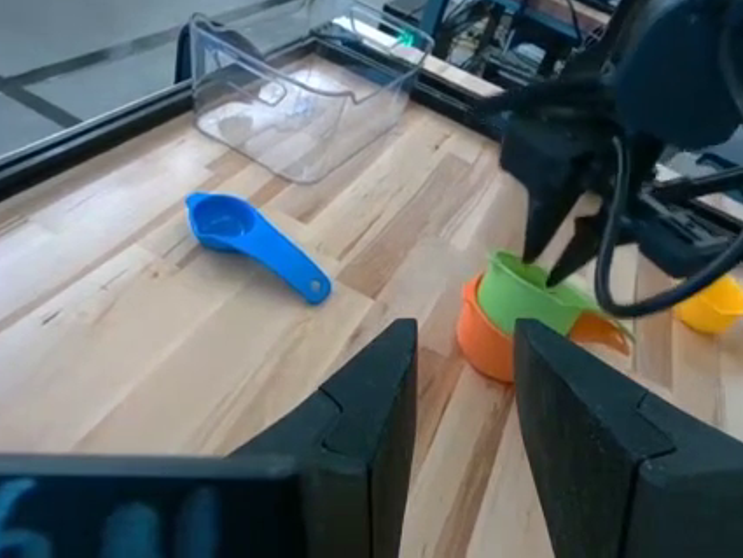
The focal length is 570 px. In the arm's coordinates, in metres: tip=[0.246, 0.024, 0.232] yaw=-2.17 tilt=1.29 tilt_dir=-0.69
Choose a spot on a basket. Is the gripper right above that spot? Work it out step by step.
Basket: pixel (296, 95)
Spot straight below the gripper: below the image
Error right in the image ≈ -0.084 m
Error up in the image ≈ 0.403 m
Image right, in the arm's axes = (cos(yaw), sin(yaw)) = (cos(-2.17), sin(-2.17)) = (-0.564, -0.826)
Image up, in the arm's axes = (-sin(yaw), cos(yaw)) = (0.826, -0.564)
Move = error right × image right + error up × image up = -0.084 × (-0.564, -0.826) + 0.403 × (0.826, -0.564) = (0.380, -0.158) m
Target = tip + move = (0.246, 0.024) + (0.380, -0.158) = (0.626, -0.134) m
Distance to move = √(0.380² + (-0.158)²) = 0.412 m
Lined up (within 0.02 m)? 0.412 ≥ 0.02, so no
